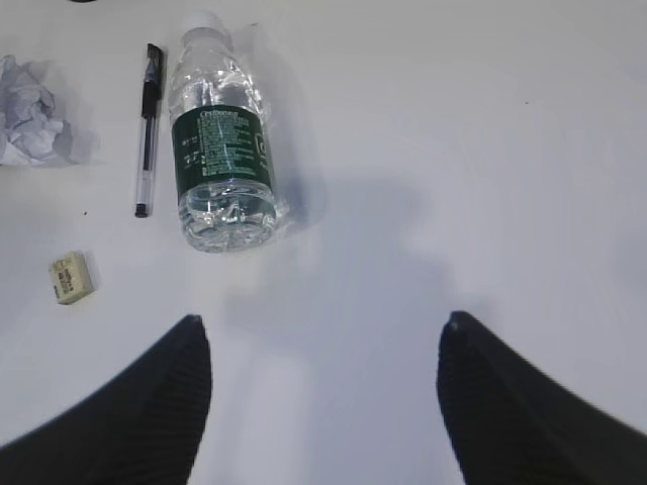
need to line the fingers up with the yellowish eraser, which way, left or right? -> The side of the gripper that the yellowish eraser is on is the left.
How far does the TCP still need to travel forward to reach the level of the yellowish eraser in inches? -> To be level with the yellowish eraser, the gripper must still advance 8.4 inches.
